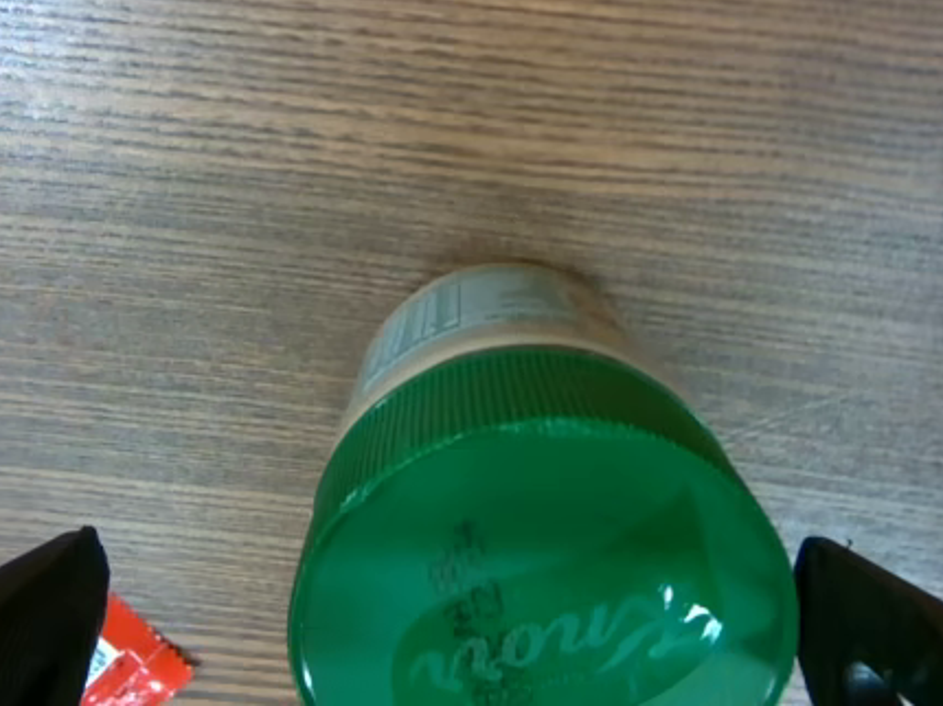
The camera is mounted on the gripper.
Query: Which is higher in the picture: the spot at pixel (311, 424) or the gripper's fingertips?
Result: the spot at pixel (311, 424)
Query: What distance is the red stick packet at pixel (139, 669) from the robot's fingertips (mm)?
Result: 145 mm
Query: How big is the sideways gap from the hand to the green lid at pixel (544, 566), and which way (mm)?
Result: right 12 mm
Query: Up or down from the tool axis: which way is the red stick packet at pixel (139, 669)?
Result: down
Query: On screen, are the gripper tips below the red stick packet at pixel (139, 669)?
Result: no
